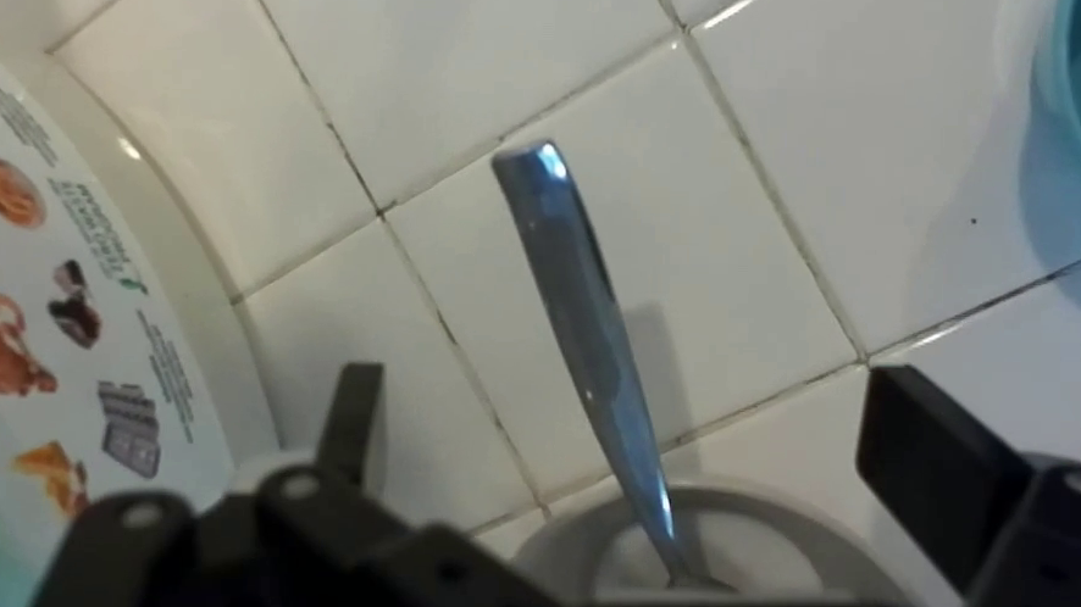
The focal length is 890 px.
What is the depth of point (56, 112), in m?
0.28
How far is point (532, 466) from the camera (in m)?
0.30
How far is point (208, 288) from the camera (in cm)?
30.0
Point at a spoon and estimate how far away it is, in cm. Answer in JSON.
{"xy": [574, 299], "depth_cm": 19.8}
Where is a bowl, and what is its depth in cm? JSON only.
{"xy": [559, 544], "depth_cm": 30.1}
